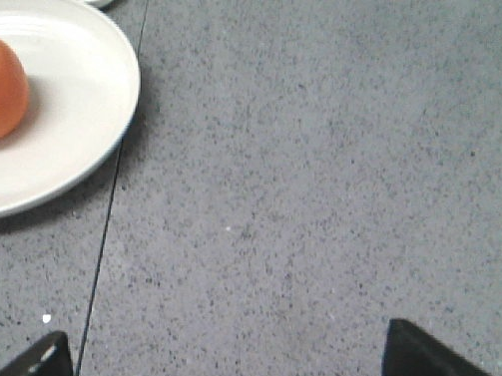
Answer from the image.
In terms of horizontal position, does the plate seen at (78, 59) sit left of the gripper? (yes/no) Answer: Yes.
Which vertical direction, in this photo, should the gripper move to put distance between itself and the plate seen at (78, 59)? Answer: Down.
